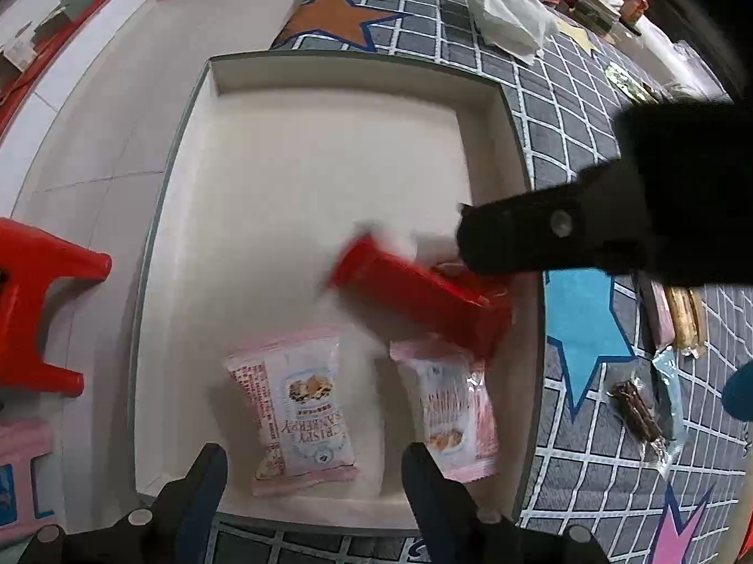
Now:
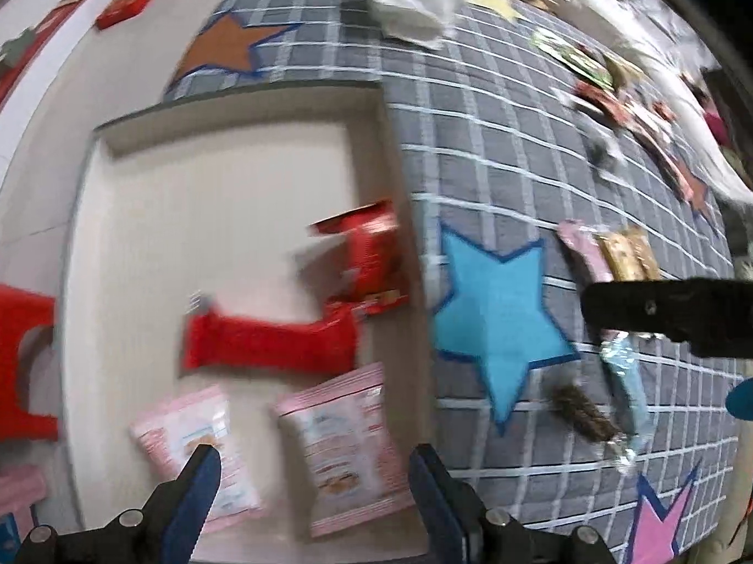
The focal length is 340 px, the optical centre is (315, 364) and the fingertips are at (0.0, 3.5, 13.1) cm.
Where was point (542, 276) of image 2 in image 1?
[613, 282]
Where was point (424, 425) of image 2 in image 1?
[520, 395]
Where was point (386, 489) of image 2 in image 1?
[480, 452]
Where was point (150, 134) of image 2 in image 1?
[260, 78]
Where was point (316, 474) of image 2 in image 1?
[429, 426]
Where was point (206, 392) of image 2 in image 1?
[322, 332]
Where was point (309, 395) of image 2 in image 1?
[429, 346]
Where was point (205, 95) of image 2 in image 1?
[326, 52]
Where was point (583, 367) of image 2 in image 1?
[638, 370]
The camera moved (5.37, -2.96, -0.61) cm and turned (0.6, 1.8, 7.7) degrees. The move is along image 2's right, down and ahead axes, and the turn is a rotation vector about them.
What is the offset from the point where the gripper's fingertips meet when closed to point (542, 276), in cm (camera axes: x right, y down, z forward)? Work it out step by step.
Match in image 1: (613, 282)
Lens distortion: too large to triangulate
Estimated depth ≈ 19.5 cm
Right of the camera ≈ 16.0 cm
Down from the camera ≈ -6.2 cm
From the fingertips = (right, down, depth) - fingertips = (16.0, -6.2, 19.5) - (0.0, 3.5, 13.1) = (16.0, -9.7, 6.4) cm
Between the fingers? no
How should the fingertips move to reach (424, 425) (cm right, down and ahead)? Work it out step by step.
Match in image 1: (520, 395)
Lens distortion: too large to triangulate
Estimated depth ≈ 17.3 cm
Right of the camera ≈ 5.8 cm
Down from the camera ≈ 3.3 cm
From the fingertips = (right, down, depth) - fingertips = (5.8, 3.3, 17.3) - (0.0, 3.5, 13.1) = (5.8, -0.2, 4.2) cm
Between the fingers? no
